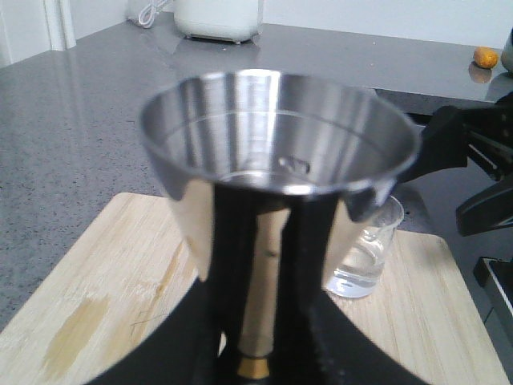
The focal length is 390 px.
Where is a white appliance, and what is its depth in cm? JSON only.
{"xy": [234, 20], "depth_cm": 93.3}
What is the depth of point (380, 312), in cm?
25.3
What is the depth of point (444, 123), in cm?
31.7
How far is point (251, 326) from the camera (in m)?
0.079
